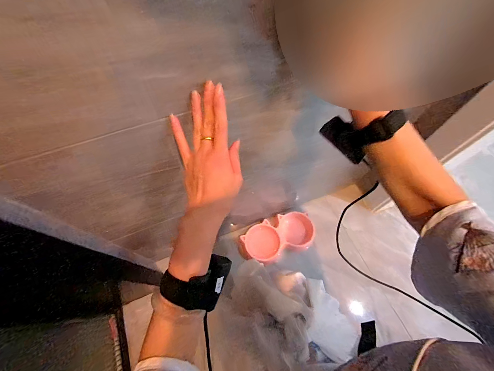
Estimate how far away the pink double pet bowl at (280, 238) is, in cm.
79.4
